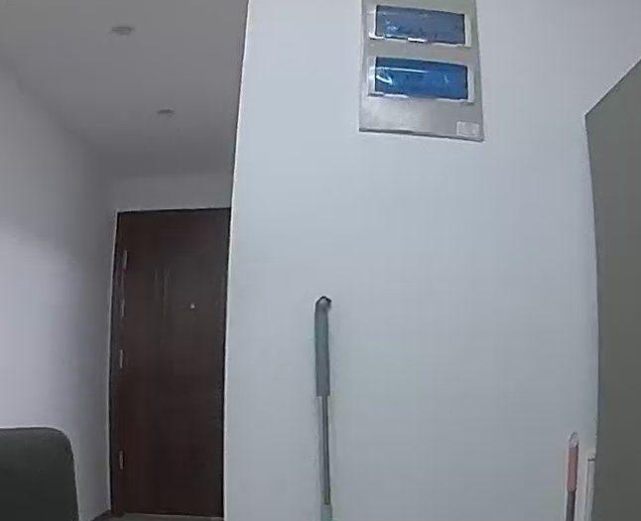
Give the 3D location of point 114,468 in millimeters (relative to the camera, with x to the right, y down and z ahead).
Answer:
(-1482, 1416, 3973)

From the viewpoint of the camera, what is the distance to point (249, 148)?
1595 millimetres

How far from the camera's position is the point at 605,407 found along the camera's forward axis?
4.543ft

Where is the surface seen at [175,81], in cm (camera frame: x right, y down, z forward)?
(-72.7, -94.9, 299.9)

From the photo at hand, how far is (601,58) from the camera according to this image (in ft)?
5.454

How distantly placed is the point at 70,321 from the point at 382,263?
261.0cm

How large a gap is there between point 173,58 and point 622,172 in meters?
2.089

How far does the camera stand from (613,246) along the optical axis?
1409 mm

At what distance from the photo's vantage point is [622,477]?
1230 mm

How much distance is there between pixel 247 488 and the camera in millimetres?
1399

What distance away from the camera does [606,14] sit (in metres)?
1.704

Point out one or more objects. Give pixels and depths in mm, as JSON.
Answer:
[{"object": "mop", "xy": [325, 478], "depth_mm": 1388}]

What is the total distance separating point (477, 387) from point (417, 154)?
62.4 centimetres

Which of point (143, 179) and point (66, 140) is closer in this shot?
point (66, 140)

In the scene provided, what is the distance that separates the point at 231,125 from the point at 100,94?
825 millimetres

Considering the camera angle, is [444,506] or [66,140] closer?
[444,506]

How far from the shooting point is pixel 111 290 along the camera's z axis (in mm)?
4236

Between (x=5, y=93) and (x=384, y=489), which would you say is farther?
(x=5, y=93)
